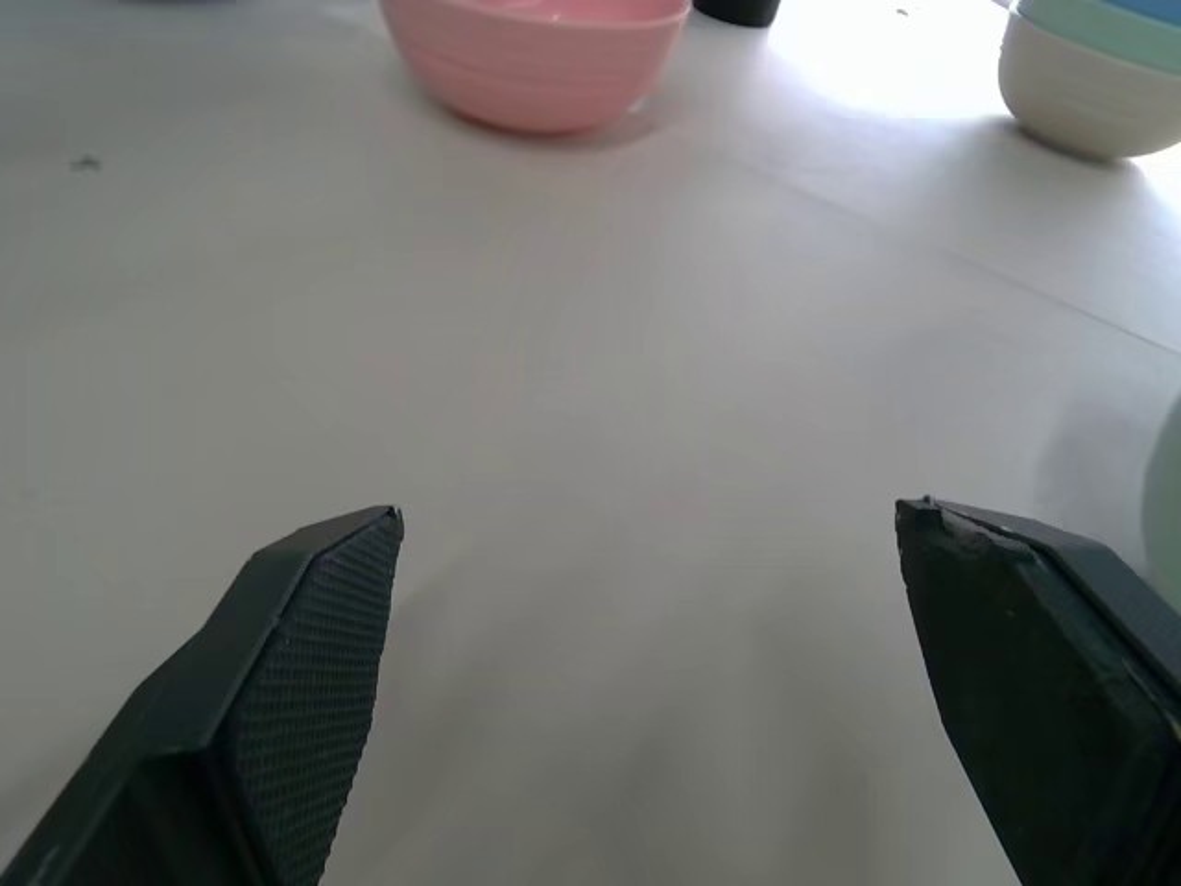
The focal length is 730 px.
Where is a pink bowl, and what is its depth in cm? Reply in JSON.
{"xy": [526, 65], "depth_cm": 26.4}
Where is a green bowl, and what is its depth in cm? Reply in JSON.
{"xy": [1117, 32], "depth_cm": 35.3}
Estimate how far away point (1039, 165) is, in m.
0.39
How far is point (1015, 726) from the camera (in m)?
0.07
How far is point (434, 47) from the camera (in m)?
0.27
